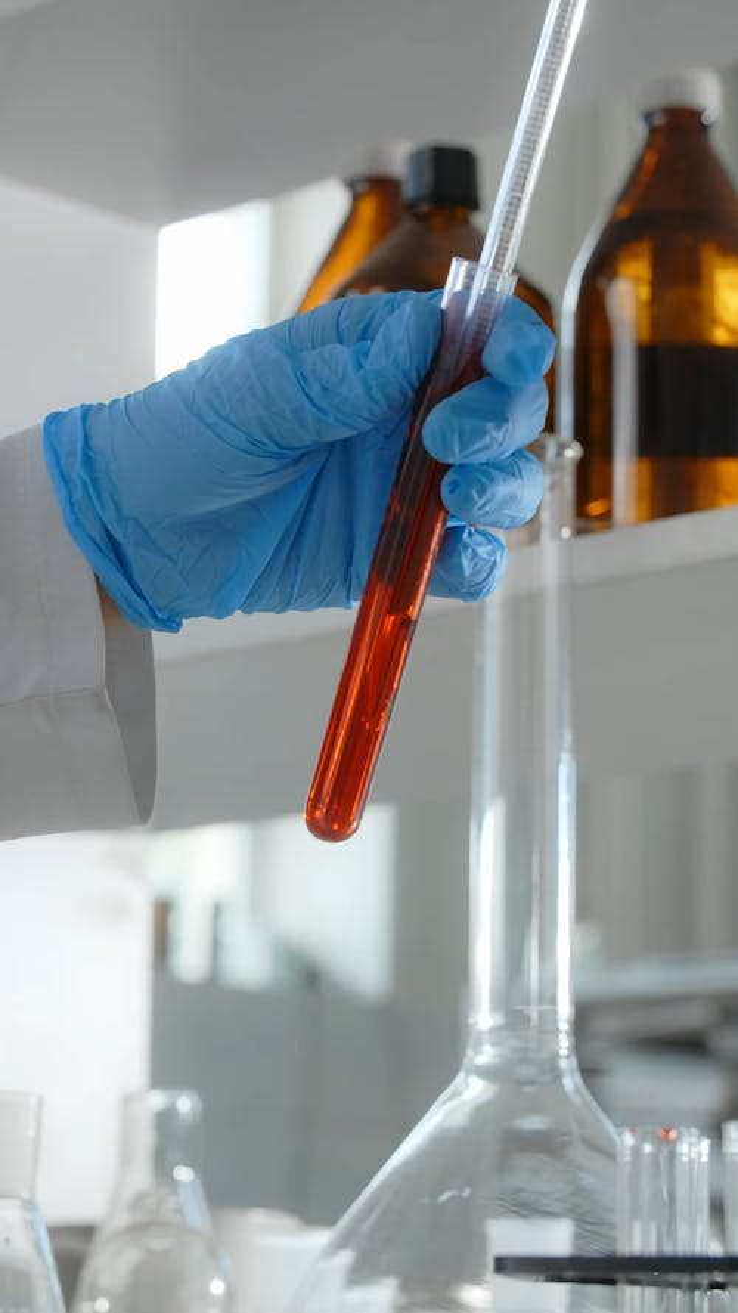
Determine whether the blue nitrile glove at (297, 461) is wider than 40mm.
Yes

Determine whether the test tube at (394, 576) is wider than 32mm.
No

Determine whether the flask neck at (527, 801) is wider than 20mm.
Yes

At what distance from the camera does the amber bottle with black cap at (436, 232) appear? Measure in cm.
104.2cm

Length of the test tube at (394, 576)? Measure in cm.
16.2cm

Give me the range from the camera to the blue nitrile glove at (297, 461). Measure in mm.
921mm

